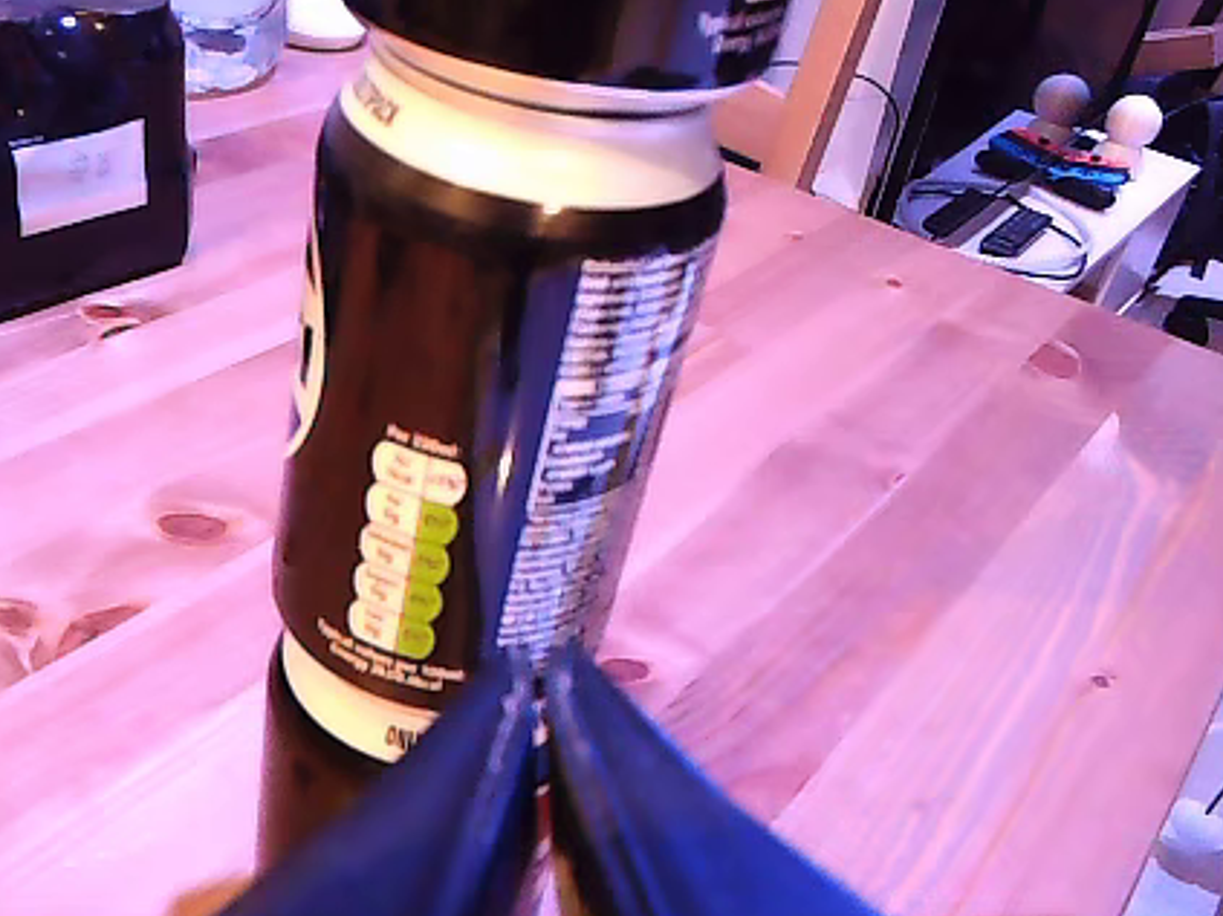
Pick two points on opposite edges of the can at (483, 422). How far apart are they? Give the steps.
True size ≈ 5.9 cm
Endpoints: (297, 385), (648, 456)
Size in the image = √((648 - 297)² + (456 - 385)²) = 358 px
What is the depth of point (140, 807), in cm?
35.0
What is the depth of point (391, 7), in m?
0.173
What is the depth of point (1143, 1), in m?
2.522
